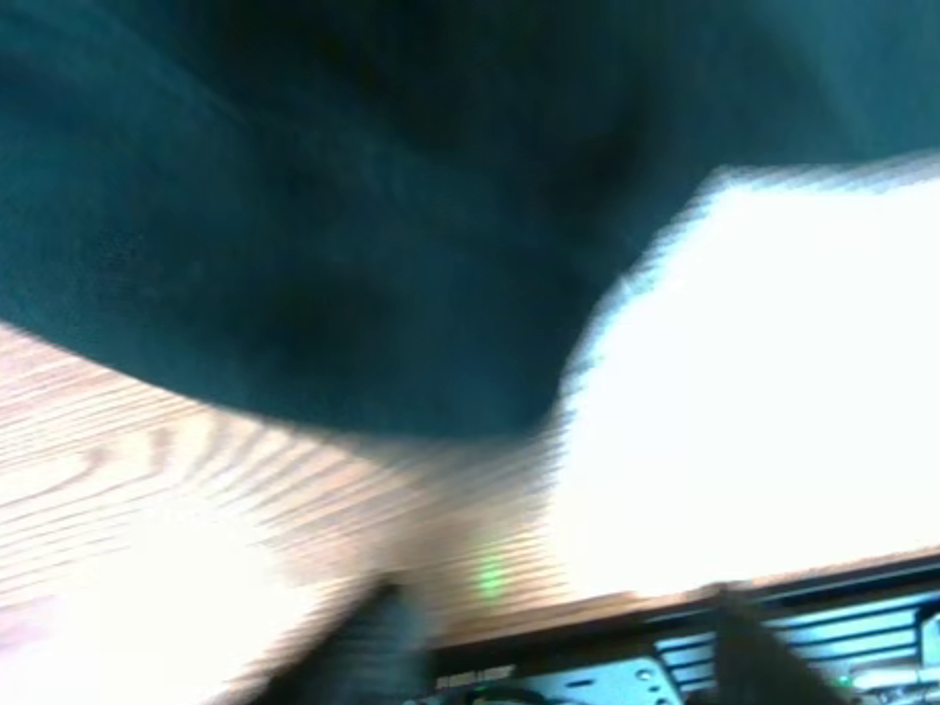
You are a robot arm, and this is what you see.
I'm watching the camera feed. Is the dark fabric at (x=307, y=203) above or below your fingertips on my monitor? Above
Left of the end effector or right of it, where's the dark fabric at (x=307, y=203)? Left
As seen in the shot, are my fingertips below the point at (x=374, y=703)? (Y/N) N
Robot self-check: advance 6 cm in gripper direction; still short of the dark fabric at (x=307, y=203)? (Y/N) Y
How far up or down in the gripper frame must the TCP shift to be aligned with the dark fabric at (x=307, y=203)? Up: 2.9 cm
